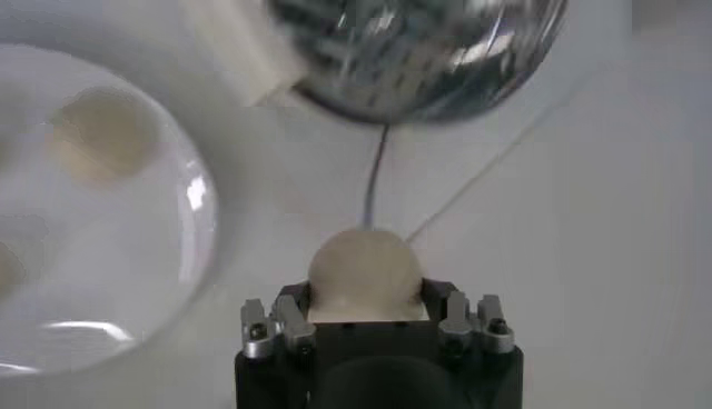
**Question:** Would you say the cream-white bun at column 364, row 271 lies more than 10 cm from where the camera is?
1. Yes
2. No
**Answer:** 1.

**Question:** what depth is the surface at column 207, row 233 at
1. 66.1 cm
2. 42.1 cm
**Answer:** 2.

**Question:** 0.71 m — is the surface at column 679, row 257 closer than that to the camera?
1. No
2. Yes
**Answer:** 1.

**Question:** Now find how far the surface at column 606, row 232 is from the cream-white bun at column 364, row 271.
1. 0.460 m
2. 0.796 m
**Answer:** 2.

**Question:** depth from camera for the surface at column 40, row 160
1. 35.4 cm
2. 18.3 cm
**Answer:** 1.

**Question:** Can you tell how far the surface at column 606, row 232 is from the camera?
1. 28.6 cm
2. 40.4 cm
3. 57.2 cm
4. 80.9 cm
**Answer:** 4.

